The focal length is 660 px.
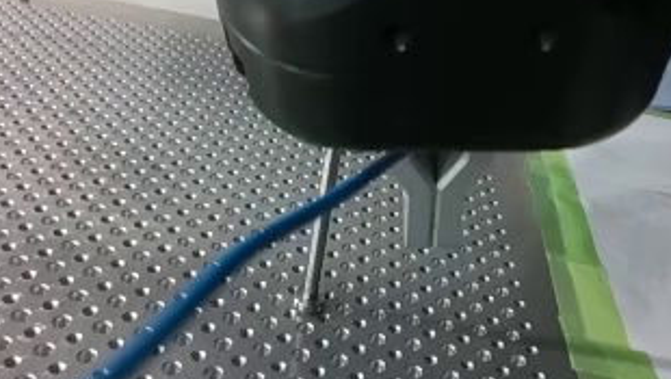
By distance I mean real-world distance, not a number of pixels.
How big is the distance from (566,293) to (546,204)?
115 millimetres

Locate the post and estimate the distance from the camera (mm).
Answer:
(317, 243), 351 mm

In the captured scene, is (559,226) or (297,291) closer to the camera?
(297,291)

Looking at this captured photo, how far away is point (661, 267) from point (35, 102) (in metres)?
0.496

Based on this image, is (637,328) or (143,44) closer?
(637,328)

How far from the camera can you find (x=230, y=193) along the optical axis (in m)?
0.463

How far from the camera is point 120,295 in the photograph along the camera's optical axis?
0.363 meters

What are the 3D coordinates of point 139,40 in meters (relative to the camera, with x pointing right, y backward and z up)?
(-0.195, -0.677, 0.149)

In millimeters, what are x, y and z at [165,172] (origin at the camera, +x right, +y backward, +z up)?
(-119, -475, 12)

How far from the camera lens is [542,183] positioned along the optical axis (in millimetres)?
551

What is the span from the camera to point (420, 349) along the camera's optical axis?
0.358 m

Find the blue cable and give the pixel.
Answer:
[200,282]

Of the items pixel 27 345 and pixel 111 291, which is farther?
pixel 111 291

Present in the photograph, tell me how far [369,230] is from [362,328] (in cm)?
9.7

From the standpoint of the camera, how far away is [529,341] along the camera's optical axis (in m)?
0.377

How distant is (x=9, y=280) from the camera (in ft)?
1.186

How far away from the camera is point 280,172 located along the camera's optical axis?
1.639 ft

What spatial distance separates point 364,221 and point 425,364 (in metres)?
0.134

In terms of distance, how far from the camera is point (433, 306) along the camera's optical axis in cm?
39.0
